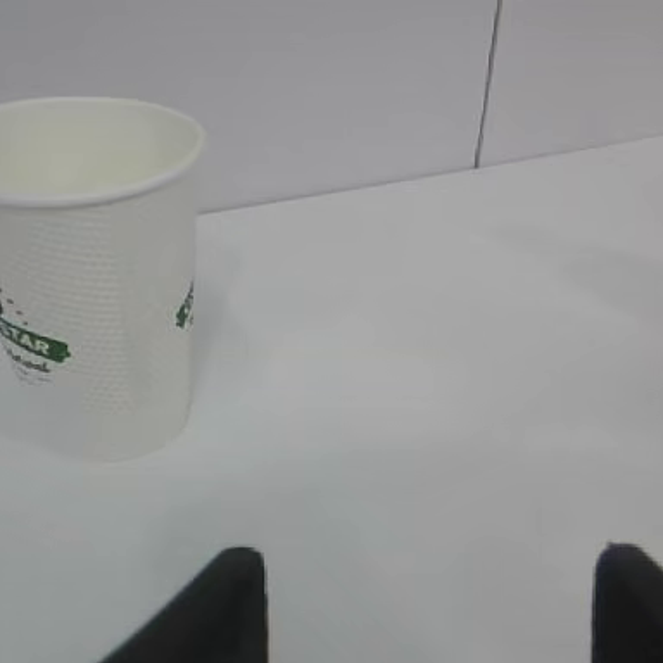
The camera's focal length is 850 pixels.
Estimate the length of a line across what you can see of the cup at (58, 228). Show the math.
Real size: about 12.8 cm
Endpoints: (49, 442), (65, 98)
Size in the image = sqrt((65 - 49)^2 + (442 - 98)^2) = 344 px
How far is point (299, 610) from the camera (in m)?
0.280
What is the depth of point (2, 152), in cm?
30.3
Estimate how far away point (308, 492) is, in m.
0.325
